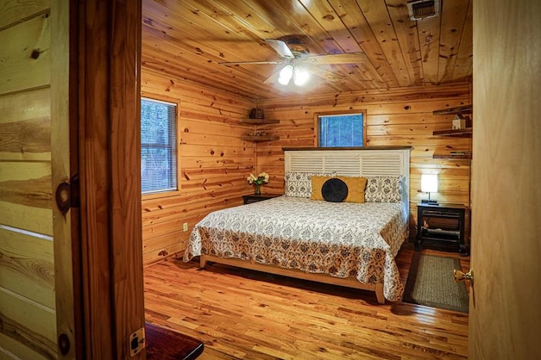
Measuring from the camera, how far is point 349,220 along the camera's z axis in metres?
3.25

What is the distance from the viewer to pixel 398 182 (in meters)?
4.56

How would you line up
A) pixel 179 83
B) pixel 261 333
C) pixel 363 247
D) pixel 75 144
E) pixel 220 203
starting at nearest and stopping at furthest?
pixel 75 144, pixel 261 333, pixel 363 247, pixel 179 83, pixel 220 203

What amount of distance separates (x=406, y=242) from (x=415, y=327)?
8.21 ft

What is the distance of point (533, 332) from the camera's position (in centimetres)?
60

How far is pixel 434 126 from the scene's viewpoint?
15.4 feet

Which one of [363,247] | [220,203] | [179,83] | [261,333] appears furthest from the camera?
[220,203]

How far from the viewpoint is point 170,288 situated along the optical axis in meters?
3.23

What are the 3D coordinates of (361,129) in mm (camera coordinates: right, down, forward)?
(1453, -802, 5161)

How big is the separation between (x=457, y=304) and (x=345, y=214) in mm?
1328

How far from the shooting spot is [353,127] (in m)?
5.25

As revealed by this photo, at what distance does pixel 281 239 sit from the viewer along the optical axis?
325cm

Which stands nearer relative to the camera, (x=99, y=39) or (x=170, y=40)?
(x=99, y=39)

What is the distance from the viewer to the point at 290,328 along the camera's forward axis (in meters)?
2.45

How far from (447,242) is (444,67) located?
231cm

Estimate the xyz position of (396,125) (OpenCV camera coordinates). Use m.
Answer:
(1.90, -0.83, 4.90)

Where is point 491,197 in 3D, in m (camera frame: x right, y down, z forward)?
(0.60, 0.05, 0.88)

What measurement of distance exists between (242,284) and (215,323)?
2.60 ft

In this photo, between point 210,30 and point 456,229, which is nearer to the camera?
point 210,30

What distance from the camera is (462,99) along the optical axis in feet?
14.8

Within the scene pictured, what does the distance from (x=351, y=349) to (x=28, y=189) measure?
83.1 inches

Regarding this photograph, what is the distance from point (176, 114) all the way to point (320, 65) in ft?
6.29

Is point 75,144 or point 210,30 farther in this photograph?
point 210,30
